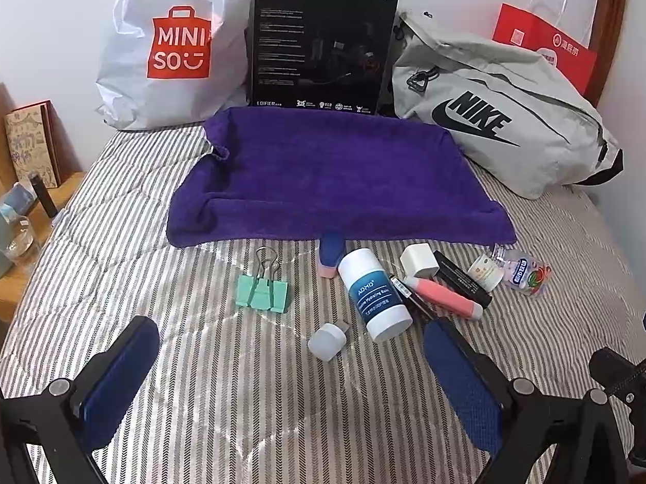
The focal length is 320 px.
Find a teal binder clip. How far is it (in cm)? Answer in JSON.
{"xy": [261, 292], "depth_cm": 25.5}
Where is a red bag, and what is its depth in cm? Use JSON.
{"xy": [523, 28], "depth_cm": 35.1}
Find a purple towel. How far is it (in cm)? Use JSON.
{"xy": [284, 174], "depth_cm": 37.4}
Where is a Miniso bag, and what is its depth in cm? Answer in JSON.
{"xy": [175, 58], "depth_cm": 35.1}
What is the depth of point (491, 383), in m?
0.065
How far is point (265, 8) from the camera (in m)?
0.370
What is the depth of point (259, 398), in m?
0.203
